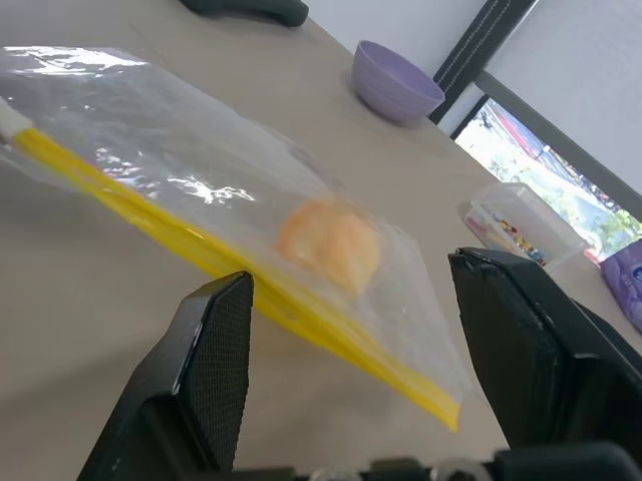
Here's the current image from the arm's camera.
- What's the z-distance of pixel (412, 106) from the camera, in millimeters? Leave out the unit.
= 450
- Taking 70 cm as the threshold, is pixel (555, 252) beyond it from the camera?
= No
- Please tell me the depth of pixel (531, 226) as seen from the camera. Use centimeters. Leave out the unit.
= 42.7
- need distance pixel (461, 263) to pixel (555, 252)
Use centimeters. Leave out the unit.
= 38.9
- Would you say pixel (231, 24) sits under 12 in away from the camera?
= No
